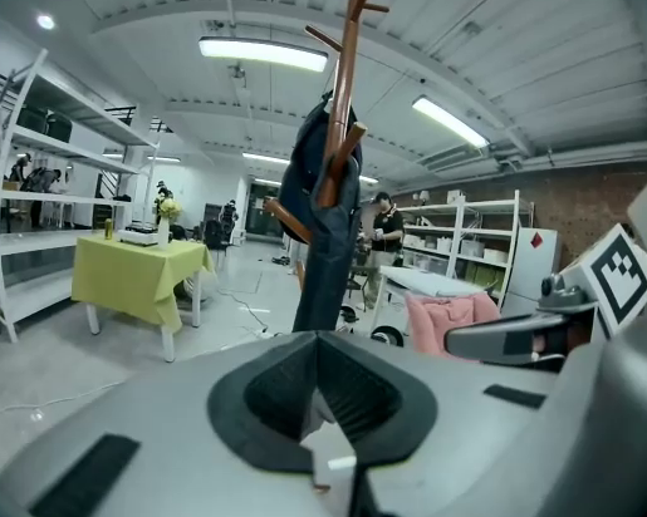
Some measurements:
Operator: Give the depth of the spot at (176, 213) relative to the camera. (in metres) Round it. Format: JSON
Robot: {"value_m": 1.0}
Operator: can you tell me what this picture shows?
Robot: a gripper's view of a big white workshop-like room with a wooden coat rack holding dark clothing, a cloth-covered table, metal shelves and a few people in the background.
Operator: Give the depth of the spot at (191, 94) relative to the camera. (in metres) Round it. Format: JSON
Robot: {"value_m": 2.0}
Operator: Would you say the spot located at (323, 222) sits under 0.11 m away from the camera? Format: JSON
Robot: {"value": false}
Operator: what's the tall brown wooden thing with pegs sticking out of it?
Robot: a coat rack
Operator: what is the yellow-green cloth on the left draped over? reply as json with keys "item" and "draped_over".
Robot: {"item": "yellow-green cloth", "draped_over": "table"}
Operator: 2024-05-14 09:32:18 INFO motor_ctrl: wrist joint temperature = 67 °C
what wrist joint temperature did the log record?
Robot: 67 °c
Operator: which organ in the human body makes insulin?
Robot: the pancreas
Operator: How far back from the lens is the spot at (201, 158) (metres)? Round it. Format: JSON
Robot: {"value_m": 3.9}
